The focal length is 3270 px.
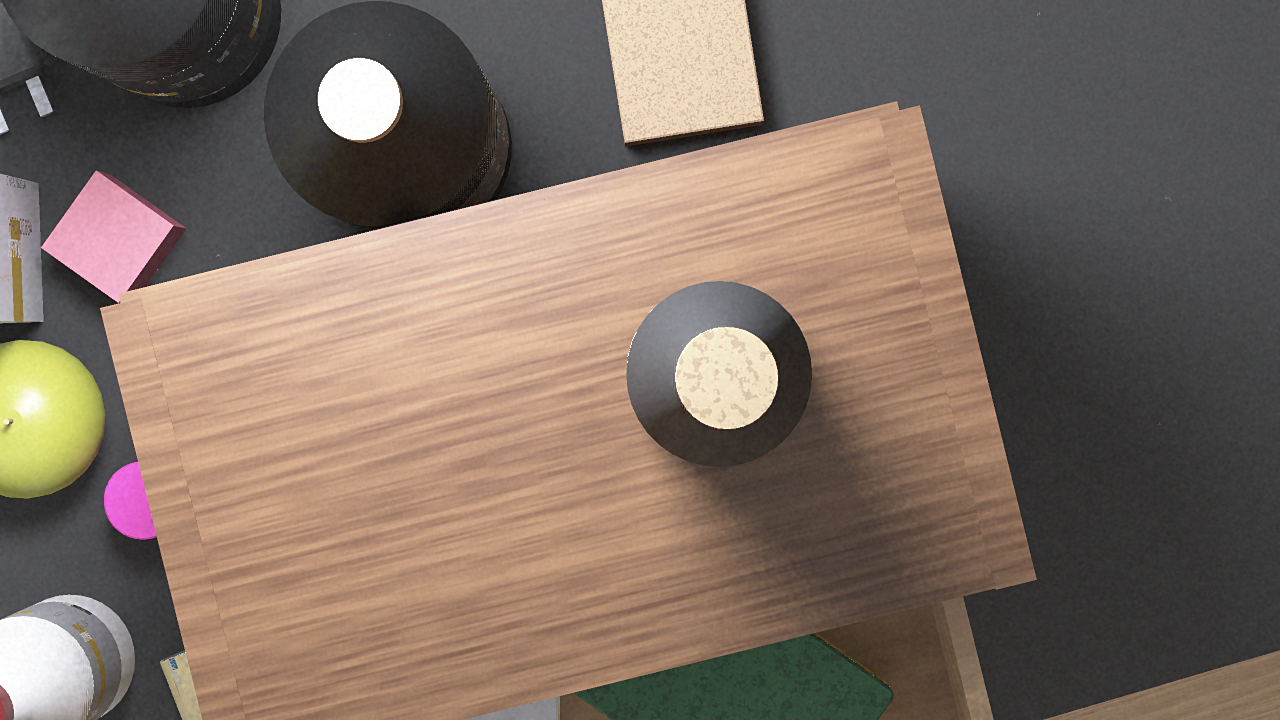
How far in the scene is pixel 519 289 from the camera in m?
1.192

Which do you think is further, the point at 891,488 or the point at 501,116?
the point at 501,116

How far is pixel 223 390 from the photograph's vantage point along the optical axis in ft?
3.910

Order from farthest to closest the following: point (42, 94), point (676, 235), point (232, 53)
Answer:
1. point (42, 94)
2. point (232, 53)
3. point (676, 235)

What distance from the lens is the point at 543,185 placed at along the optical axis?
150.9cm

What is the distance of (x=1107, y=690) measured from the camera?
1511 mm

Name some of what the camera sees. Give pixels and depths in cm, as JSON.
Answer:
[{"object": "bottle", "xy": [719, 373], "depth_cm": 96.1}]

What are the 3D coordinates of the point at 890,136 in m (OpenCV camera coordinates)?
(0.091, -0.081, 1.191)

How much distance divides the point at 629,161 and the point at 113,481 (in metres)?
0.277

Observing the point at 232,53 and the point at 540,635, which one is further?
the point at 232,53

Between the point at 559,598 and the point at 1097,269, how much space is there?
41.8cm

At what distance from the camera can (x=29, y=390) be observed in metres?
1.446

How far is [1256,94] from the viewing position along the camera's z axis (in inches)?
59.40

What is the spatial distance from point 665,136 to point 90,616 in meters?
0.336

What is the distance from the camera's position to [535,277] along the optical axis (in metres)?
1.191

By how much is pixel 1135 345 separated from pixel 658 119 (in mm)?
245

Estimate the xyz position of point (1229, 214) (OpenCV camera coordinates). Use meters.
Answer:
(0.272, -0.067, 1.509)

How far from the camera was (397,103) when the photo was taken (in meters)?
1.198
